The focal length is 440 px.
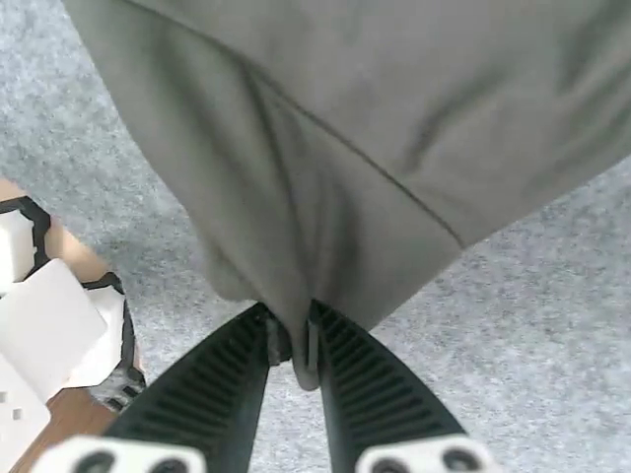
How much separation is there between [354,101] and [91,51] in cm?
9.2

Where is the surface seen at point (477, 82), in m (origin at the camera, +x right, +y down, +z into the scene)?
(0.051, -0.052, 0.151)

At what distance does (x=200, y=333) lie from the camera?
233mm

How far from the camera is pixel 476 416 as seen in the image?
0.24 m

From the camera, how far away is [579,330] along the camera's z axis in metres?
0.20

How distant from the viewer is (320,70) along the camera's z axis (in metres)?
0.15

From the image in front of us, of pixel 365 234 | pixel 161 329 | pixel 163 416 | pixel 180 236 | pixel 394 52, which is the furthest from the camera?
pixel 161 329

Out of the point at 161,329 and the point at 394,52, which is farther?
the point at 161,329

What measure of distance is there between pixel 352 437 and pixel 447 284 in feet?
0.42

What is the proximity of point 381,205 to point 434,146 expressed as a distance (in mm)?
30

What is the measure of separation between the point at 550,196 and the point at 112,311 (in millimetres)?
203

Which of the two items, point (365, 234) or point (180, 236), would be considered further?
point (180, 236)

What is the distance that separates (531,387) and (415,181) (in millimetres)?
131

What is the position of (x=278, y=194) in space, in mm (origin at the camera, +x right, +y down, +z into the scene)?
(-18, -16, 167)

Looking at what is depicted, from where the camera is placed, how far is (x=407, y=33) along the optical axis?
0.15 metres

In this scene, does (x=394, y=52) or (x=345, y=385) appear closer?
(x=345, y=385)

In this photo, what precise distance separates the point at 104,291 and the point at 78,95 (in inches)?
3.63

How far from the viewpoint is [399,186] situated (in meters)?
0.17

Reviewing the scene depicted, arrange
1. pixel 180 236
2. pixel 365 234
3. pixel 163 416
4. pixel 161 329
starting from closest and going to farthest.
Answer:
pixel 163 416
pixel 365 234
pixel 180 236
pixel 161 329

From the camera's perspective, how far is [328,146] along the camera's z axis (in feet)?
0.55

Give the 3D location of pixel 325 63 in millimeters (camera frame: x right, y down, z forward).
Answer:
(0, -60, 154)

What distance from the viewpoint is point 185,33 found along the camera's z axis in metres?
0.15

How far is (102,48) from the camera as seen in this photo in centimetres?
15.0
